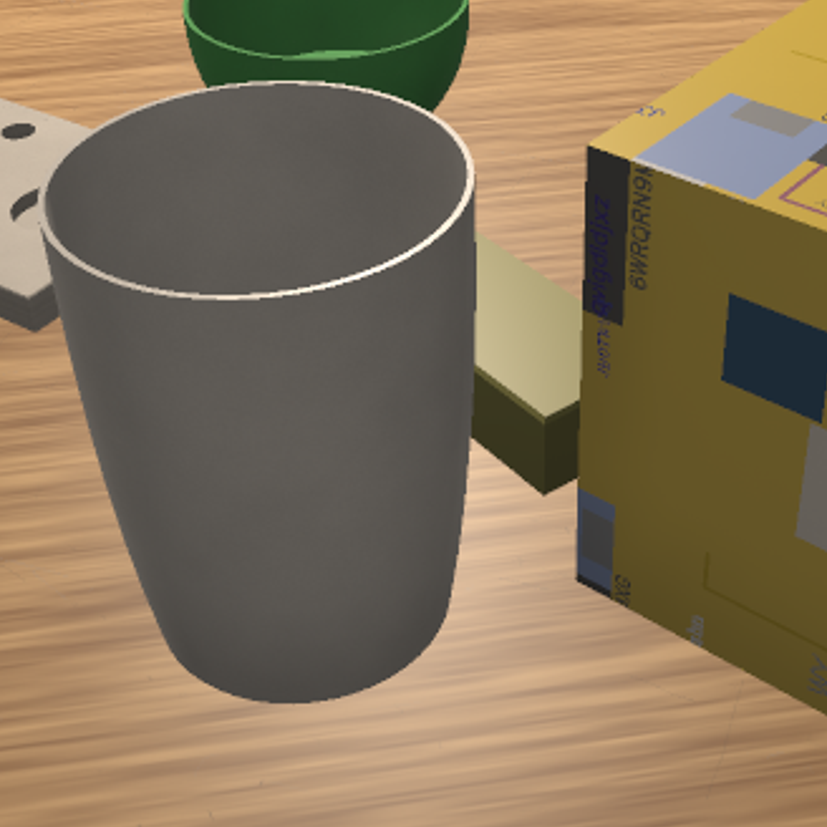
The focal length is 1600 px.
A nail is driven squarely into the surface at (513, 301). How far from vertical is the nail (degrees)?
0
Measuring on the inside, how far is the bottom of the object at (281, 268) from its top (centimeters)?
11.2
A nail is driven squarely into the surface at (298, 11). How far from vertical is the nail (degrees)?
71
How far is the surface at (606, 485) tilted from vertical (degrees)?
0
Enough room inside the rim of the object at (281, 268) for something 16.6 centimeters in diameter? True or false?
false
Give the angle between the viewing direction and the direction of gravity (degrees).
52
